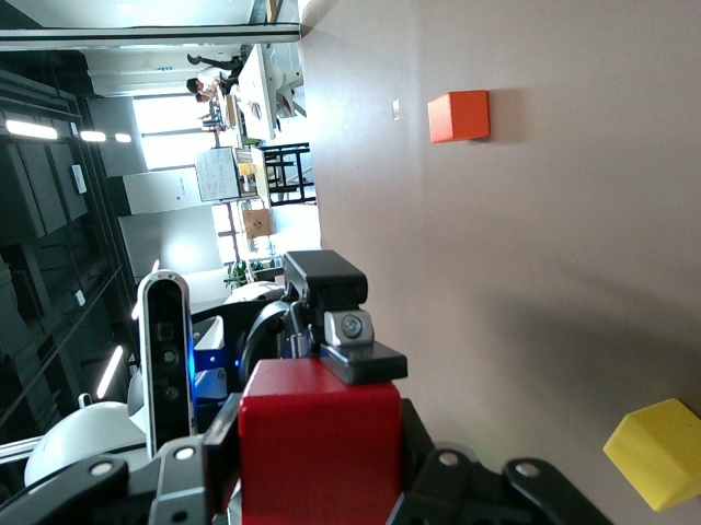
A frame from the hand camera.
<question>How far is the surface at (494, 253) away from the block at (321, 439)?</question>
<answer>Straight line: 40.0 centimeters.</answer>
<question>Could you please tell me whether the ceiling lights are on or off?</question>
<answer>They are on.</answer>
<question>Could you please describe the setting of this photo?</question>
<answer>It is an indoor room that looks like an office or workshop, with a plain, smooth surface in the foreground.</answer>
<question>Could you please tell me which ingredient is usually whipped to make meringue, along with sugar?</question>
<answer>Egg whites</answer>
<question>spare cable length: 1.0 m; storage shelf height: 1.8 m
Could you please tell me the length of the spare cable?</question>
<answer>1.0 m</answer>
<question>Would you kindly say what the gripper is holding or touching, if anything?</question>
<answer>The gripper appears to be holding a red block.</answer>
